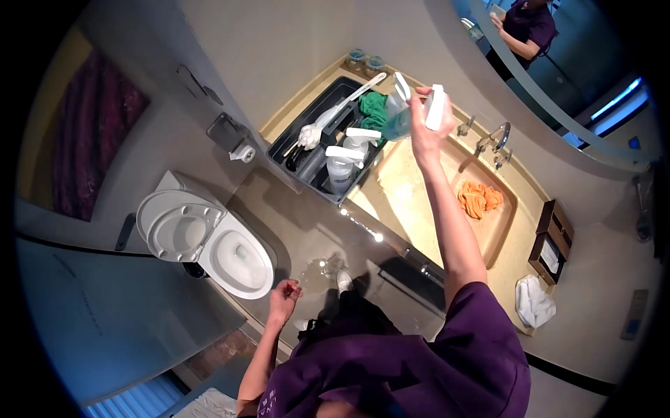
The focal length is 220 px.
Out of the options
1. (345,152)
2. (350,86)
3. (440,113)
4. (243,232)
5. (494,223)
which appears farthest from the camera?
(243,232)

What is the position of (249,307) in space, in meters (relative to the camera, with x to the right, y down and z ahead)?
(-0.699, 0.739, 1.388)

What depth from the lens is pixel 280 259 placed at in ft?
4.479

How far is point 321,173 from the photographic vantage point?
0.664 m

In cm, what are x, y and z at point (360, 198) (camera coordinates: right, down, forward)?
(5.9, -3.5, 67.5)

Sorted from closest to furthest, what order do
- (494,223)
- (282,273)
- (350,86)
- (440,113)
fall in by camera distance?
(440,113), (350,86), (494,223), (282,273)

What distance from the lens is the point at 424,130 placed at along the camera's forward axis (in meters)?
0.318

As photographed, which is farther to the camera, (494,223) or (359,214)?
(494,223)

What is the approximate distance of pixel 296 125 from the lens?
64.5cm

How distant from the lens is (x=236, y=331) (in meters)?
1.297

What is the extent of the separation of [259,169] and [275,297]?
4.037ft

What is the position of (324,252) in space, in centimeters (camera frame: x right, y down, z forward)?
(-11.4, 28.5, 140.5)

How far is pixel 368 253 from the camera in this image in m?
1.409

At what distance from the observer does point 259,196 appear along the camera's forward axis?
4.840ft

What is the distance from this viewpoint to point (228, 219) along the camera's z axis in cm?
106.6

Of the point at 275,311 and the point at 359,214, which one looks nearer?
the point at 275,311

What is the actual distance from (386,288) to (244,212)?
3.722 feet

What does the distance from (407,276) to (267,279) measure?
886 millimetres

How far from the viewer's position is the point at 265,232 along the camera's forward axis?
1408 mm

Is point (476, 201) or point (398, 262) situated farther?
point (398, 262)

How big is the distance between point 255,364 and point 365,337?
0.295 m

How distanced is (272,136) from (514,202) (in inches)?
41.20

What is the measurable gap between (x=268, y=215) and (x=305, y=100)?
35.52 inches
